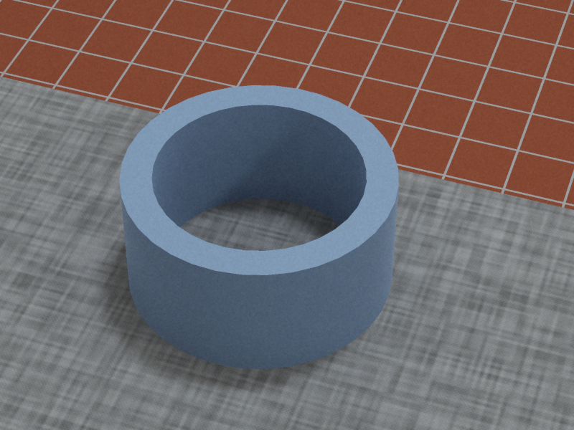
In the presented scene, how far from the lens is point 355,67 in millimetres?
1652

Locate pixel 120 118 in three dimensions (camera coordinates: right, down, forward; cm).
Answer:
(-6.8, -4.0, 66.9)

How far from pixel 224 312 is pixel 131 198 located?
52 mm

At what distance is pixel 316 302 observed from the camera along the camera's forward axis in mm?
554

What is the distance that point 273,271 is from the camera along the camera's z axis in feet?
1.773

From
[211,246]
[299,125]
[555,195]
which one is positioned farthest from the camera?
[555,195]

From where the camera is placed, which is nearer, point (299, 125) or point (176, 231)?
point (176, 231)

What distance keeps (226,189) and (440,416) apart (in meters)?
0.130

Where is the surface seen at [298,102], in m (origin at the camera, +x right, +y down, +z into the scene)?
(0.004, -0.042, 0.603)

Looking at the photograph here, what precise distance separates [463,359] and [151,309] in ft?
0.369

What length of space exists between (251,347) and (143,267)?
4.7cm

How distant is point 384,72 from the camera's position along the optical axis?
1646 millimetres

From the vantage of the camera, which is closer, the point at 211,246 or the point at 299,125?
the point at 211,246

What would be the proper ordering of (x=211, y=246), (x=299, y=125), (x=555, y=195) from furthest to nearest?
(x=555, y=195) → (x=299, y=125) → (x=211, y=246)

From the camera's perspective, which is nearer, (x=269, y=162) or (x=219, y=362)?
(x=219, y=362)

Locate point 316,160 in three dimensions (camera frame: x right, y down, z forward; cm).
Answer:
(1.1, -2.1, 61.3)

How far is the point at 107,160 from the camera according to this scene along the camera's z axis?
651mm

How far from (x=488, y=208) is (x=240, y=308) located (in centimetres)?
12.9

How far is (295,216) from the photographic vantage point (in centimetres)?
62.8

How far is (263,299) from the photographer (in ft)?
1.797

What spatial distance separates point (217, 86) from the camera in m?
1.630

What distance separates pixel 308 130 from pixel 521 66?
1.082 m

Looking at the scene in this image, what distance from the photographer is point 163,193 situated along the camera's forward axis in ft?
1.964
